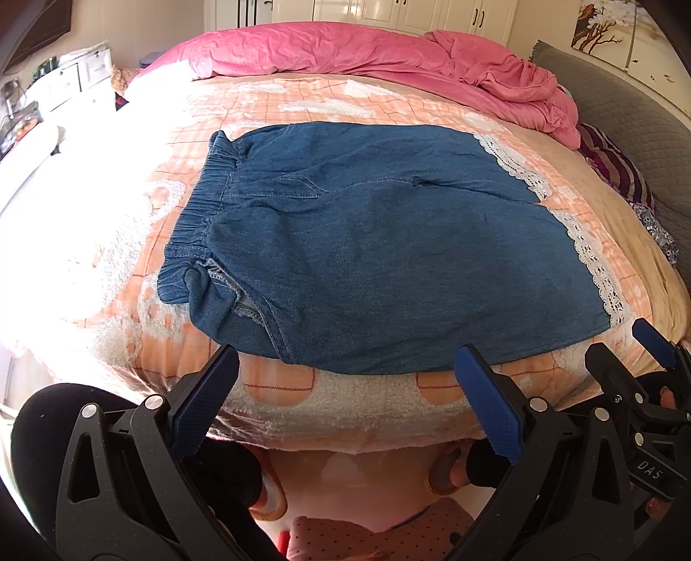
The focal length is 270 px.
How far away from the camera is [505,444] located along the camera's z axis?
0.059 metres

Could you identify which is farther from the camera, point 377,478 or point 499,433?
point 377,478

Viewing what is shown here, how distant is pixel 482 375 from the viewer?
0.084 meters

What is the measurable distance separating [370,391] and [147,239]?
0.237 meters

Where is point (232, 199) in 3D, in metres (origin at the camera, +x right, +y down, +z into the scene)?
(-0.098, -0.067, 0.214)

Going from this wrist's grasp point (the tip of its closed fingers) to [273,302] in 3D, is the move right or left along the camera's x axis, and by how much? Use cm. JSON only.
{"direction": "left", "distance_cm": 4.3}

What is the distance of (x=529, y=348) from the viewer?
7.06 inches

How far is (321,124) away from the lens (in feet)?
1.075

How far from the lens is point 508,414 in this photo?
0.062 metres

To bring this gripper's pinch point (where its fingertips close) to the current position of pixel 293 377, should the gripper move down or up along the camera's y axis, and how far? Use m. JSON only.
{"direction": "down", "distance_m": 0.034}

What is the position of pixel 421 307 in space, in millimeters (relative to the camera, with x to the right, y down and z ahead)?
(56, 23, 188)

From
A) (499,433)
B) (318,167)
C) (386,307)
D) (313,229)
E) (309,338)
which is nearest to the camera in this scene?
(499,433)

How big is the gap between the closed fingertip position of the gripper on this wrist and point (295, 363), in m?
0.044

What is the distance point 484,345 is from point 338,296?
0.384 ft

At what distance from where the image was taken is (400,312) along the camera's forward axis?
7.20 inches

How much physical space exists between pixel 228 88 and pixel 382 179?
555 mm

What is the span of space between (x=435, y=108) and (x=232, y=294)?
60.6 centimetres

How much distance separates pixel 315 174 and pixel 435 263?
0.488ft

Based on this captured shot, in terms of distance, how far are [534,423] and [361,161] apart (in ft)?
0.961

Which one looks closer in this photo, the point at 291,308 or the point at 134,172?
the point at 291,308

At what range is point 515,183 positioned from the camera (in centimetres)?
34.1

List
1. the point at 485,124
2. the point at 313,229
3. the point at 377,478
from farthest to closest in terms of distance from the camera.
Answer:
the point at 485,124, the point at 377,478, the point at 313,229

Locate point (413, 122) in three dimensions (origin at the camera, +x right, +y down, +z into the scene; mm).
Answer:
(127, -283, 421)

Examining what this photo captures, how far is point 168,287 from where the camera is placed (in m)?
0.161

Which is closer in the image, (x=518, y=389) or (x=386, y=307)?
(x=518, y=389)

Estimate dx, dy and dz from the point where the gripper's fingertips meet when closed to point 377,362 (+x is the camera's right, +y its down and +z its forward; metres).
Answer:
(0.021, 0.020, 0.032)

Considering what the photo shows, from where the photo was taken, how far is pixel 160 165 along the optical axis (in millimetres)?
281
